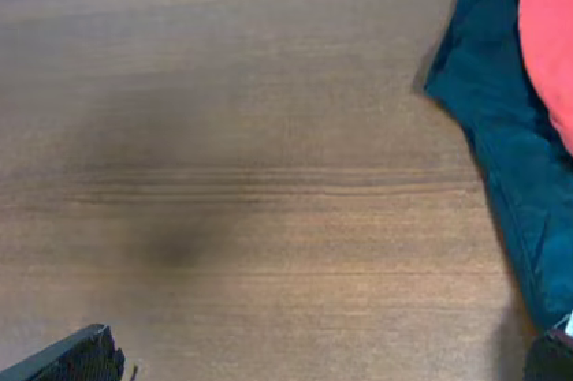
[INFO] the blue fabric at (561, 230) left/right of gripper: right
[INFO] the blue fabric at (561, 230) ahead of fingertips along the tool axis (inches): 8.5
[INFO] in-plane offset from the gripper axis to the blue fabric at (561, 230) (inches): right: 7.0, then down: 3.8
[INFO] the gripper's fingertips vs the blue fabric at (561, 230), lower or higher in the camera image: lower
